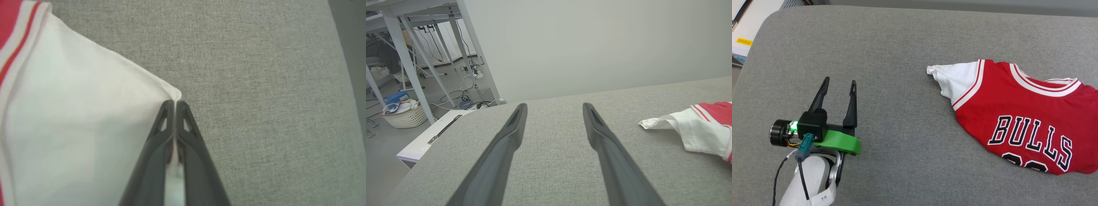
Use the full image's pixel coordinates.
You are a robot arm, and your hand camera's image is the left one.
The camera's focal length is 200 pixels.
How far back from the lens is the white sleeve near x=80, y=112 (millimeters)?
About 102 millimeters.

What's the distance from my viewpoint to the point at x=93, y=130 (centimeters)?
About 10.4 centimeters.

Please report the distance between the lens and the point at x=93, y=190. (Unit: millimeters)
About 104 millimeters.

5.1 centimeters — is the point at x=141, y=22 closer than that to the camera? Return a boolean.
False

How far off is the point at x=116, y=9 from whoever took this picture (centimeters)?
About 11.2 centimeters.

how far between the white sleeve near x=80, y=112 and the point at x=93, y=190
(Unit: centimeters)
About 4.2 centimeters.

